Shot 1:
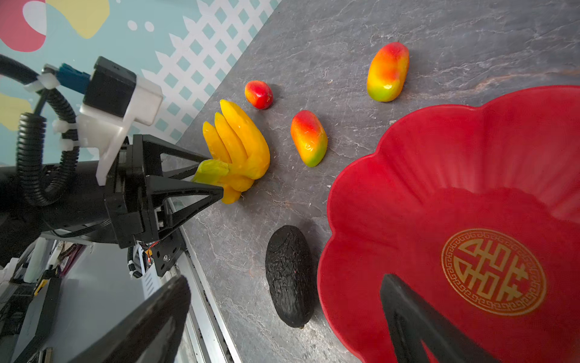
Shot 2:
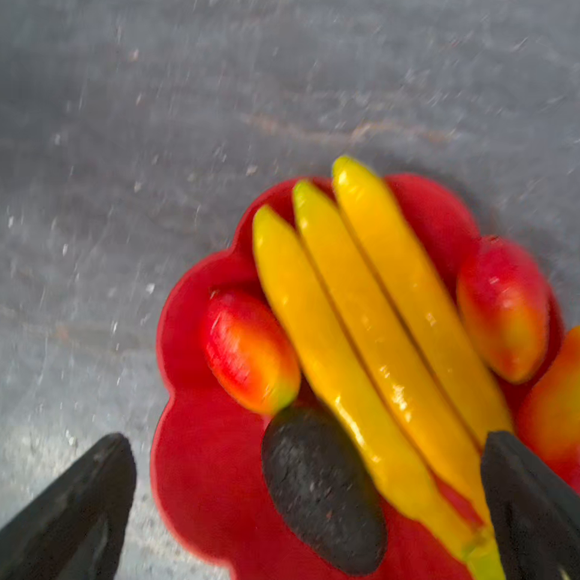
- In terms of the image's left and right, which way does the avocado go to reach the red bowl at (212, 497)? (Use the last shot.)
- left
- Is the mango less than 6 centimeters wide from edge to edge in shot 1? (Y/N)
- Y
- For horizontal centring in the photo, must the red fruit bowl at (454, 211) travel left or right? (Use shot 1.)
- left
